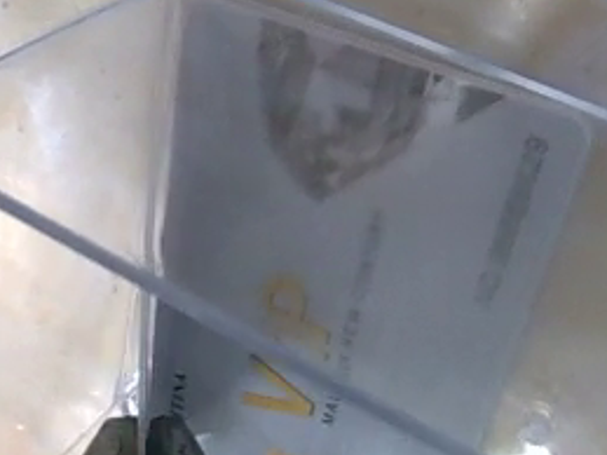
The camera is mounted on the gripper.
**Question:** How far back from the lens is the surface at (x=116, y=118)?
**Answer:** About 15.7 centimeters

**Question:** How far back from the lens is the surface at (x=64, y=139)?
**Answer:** About 16.4 centimeters

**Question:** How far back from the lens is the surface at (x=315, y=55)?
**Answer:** About 13.6 centimeters

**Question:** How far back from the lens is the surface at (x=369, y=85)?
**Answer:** About 13.4 centimeters

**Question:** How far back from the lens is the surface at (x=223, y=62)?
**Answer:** About 14.2 centimeters

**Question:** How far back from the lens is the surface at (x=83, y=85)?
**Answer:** About 15.7 centimeters

